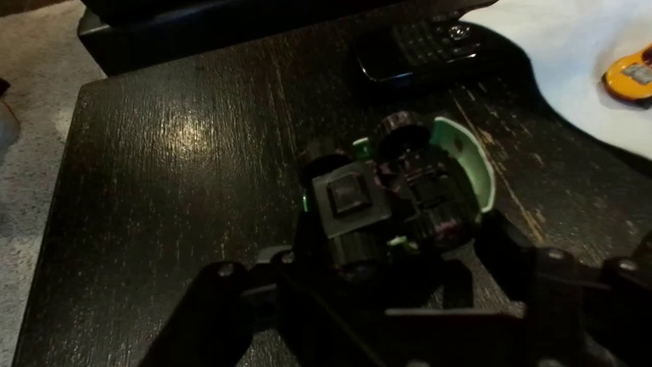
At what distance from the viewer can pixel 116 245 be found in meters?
0.209

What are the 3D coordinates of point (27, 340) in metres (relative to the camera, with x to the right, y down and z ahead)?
(-0.150, 0.076, 0.186)

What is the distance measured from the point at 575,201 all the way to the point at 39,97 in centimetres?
116.3

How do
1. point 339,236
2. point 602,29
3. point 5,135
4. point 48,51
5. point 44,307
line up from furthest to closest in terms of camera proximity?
point 48,51, point 5,135, point 602,29, point 44,307, point 339,236

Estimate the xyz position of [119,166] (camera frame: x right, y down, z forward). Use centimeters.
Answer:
(-13.5, -1.3, 24.2)

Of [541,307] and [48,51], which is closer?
[541,307]

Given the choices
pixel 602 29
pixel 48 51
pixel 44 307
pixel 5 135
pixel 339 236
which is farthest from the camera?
pixel 48 51

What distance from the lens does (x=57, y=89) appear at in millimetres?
952

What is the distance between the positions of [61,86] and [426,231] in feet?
3.699

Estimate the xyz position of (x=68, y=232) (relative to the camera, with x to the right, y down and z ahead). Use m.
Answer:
(-0.152, 0.027, 0.218)

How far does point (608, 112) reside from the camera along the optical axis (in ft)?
0.690

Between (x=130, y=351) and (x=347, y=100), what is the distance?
0.611 ft

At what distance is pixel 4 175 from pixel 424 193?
0.993 metres

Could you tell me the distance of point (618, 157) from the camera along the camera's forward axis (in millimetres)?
199

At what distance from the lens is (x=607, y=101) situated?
8.42 inches

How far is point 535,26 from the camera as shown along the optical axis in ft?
0.750

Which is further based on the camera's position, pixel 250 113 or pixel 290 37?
pixel 290 37

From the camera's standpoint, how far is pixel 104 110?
27.4 cm

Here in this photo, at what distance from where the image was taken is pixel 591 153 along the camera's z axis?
20.3cm

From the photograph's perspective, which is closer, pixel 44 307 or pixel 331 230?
pixel 331 230

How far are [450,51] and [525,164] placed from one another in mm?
83

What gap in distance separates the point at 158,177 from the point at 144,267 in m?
0.059

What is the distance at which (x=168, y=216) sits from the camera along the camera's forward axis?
0.707 feet
